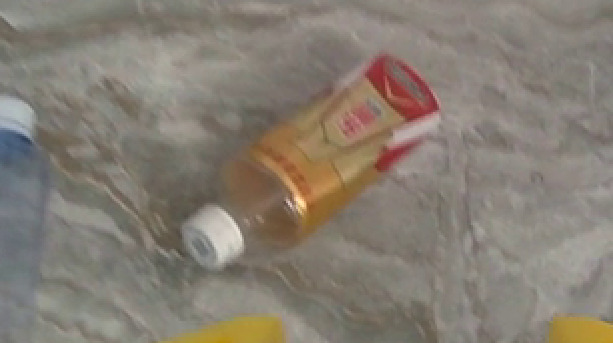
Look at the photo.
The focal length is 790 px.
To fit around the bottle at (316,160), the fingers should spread 6.1cm.
